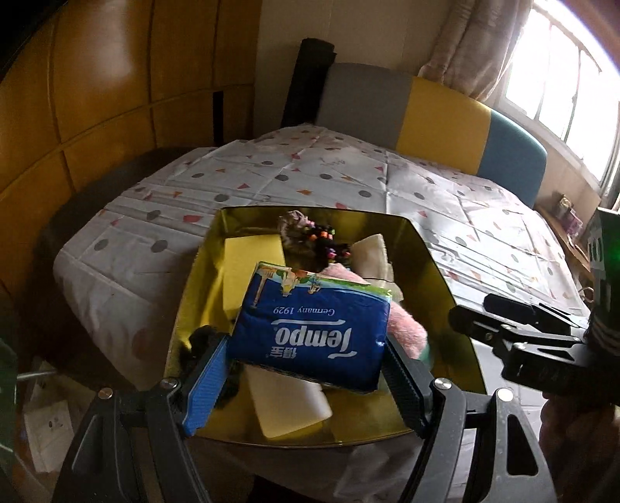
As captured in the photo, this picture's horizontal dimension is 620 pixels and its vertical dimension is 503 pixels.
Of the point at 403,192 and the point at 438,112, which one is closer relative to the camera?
the point at 403,192

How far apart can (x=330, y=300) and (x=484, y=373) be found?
267mm

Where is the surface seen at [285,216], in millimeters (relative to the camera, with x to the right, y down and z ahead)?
(-25, -67, 290)

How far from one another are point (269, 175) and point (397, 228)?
30.1cm

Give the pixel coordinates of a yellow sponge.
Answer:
(249, 269)

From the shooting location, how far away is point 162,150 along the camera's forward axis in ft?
2.151

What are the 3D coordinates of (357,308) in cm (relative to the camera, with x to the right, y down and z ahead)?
(2.5, 1.8, 11.1)

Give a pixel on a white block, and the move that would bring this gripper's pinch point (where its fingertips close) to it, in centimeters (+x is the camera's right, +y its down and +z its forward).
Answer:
(287, 402), offset (-1.3, 6.7, 3.3)

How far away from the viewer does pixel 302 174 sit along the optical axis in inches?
19.98

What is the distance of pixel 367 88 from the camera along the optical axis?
777 mm

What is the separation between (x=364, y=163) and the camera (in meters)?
0.586

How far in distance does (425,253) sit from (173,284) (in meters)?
0.326

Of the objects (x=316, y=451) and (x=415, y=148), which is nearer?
(x=316, y=451)

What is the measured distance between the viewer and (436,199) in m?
0.538

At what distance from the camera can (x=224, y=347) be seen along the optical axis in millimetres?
101

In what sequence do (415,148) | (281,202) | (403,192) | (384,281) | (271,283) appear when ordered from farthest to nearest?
1. (415,148)
2. (403,192)
3. (281,202)
4. (384,281)
5. (271,283)

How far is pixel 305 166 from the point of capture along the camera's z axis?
0.538m

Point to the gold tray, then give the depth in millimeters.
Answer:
(413, 258), 309 millimeters

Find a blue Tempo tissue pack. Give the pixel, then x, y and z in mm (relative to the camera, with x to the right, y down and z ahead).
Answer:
(310, 333), at (3, 28, 105)

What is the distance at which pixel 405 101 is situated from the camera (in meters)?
0.747

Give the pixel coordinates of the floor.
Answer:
(223, 474)

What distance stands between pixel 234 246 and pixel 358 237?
18.2cm
